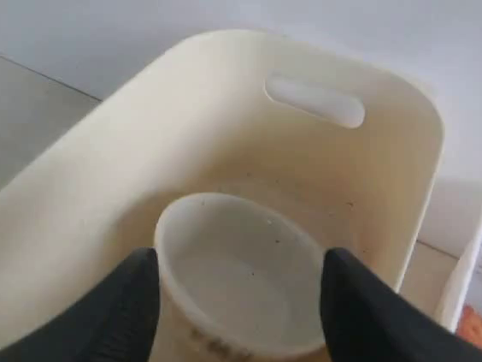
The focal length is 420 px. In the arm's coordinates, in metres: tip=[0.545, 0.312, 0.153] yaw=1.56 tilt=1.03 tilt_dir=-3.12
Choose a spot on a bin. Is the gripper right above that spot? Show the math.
Bin: at (223, 118)
Where the gripper would land: below the picture
Error right in the picture ≈ -0.018 m
Error up in the picture ≈ 0.187 m
Picture right, in the arm's axes = (cos(yaw), sin(yaw)) = (cos(1.56), sin(1.56)) = (0.011, 1.000)
Picture up, in the arm's axes = (-sin(yaw), cos(yaw)) = (-1.000, 0.011)
Move = error right * picture right + error up * picture up = -0.018 * (0.011, 1.000) + 0.187 * (-1.000, 0.011) = (-0.187, -0.016) m
New position = tip + move = (0.545, 0.312) + (-0.187, -0.016) = (0.358, 0.296) m
Length of the move = sqrt((-0.187)^2 + (-0.016)^2) = 0.188 m
Lined up (within 0.02 m)? 0.188 >= 0.02, so no
